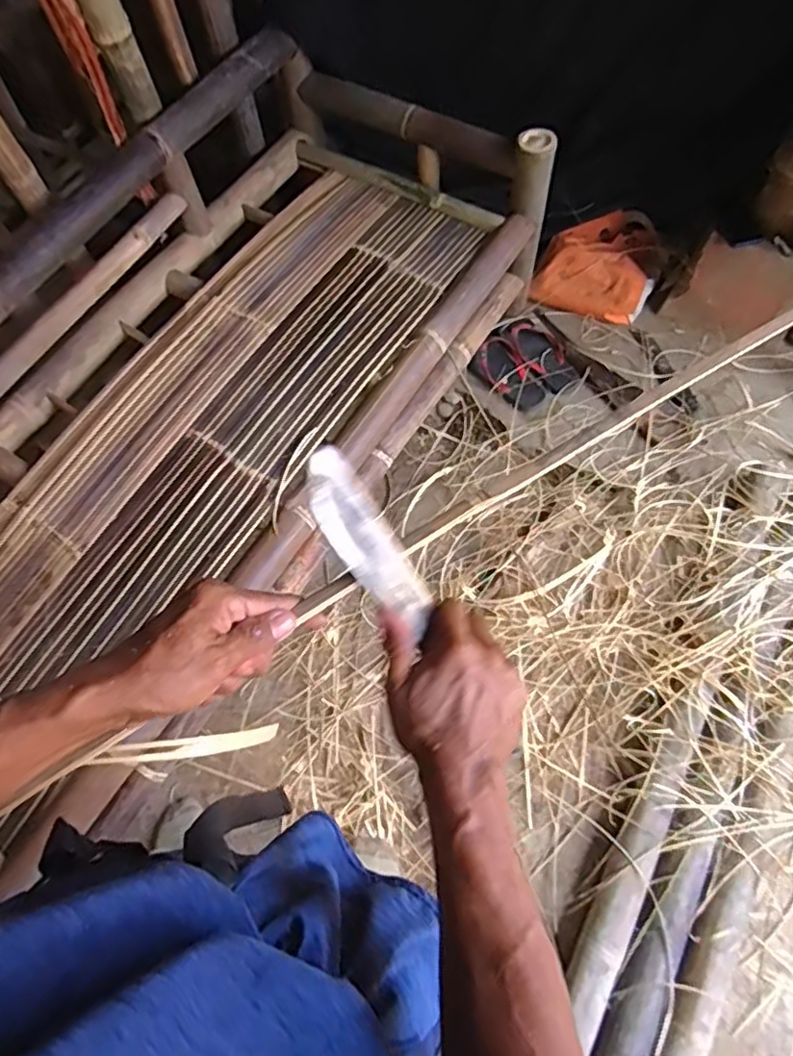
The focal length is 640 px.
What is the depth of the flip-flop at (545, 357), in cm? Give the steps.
Endpoints: (514, 322), (570, 386)
Real size ≈ 21.1 cm
Size in the image = √((570 − 514)² + (386 − 322)²) = 85 px
Distance from the camera = focal length × real size ÷ size in the image = 640 × 21.1 ÷ 85 = 158.9 cm
